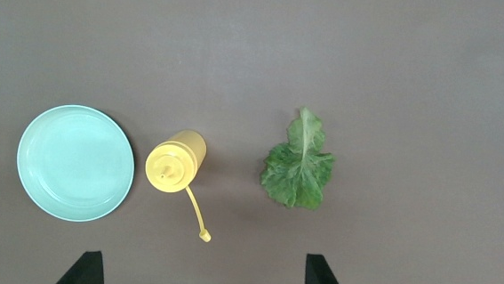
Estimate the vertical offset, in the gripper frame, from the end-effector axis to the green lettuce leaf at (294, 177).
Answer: Shift 2.2in down.
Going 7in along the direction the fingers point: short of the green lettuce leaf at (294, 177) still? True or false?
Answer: true
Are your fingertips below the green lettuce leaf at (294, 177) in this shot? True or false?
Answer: True.
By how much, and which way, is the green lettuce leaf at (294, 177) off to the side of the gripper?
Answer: From here, 4.8in right.
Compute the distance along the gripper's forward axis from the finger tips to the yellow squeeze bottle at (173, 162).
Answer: About 10.1in, forward only.
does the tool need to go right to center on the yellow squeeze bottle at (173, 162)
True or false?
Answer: false
